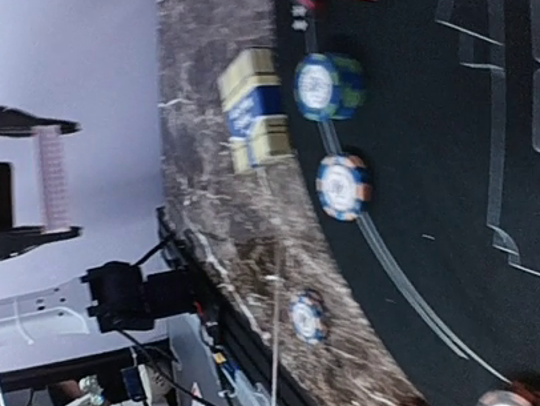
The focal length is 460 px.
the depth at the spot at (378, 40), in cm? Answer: 23.5cm
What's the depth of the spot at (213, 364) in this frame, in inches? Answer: 23.9in
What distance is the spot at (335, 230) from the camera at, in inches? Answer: 11.8in
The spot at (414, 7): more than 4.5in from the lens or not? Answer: yep
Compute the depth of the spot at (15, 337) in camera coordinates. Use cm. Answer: 48.8cm
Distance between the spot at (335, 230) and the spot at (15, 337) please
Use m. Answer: 0.431m
